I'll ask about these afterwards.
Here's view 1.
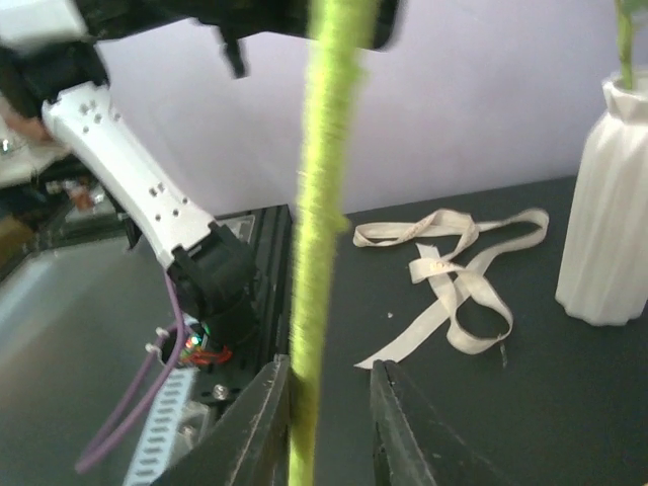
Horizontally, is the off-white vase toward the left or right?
Right.
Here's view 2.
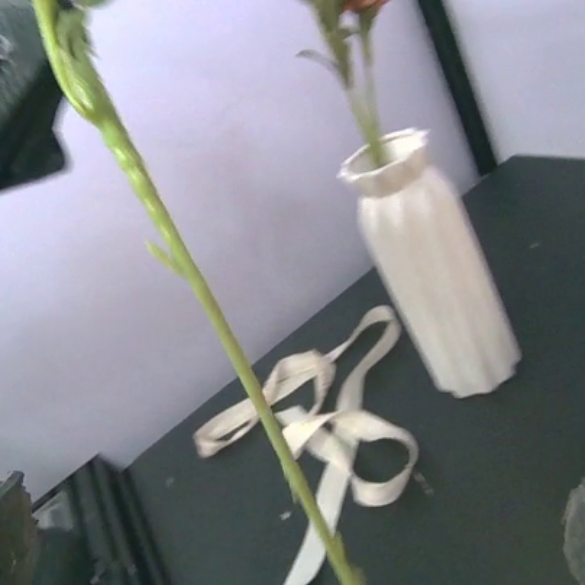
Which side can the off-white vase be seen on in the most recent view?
Right.
